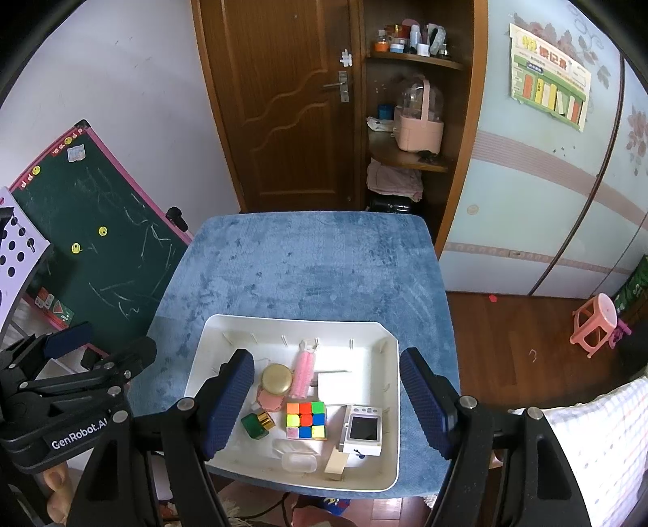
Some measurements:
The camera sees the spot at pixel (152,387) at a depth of 388 millimeters.
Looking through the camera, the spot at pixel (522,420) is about 67 millimeters away.
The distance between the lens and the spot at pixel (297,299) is 503 millimeters.
